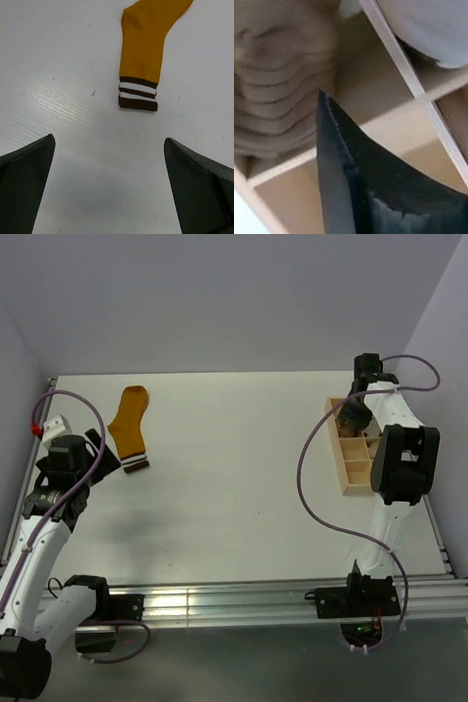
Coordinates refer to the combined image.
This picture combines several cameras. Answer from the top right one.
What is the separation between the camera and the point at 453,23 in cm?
15.2

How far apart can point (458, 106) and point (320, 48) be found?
2.18 inches

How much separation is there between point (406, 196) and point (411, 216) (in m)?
0.03

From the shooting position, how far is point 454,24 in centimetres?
15.3

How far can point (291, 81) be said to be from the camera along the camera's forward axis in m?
0.16

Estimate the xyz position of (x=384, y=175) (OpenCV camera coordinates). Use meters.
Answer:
(0.006, 0.010, 0.088)

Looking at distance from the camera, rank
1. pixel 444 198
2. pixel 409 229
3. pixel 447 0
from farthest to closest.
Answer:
pixel 447 0 → pixel 444 198 → pixel 409 229

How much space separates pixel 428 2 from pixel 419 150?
0.10 m

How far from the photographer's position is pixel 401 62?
0.520 ft

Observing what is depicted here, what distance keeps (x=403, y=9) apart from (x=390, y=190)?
0.284 ft

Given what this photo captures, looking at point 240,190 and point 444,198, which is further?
point 240,190

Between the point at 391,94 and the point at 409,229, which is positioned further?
the point at 391,94

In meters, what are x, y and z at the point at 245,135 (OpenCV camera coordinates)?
(-0.038, 0.007, 0.167)

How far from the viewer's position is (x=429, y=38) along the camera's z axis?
0.16 m

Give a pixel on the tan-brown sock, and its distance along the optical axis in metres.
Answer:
[248,44], 0.151 metres

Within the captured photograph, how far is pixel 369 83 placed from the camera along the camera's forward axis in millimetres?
183

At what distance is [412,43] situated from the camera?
15.7cm

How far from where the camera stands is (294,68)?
0.523 ft
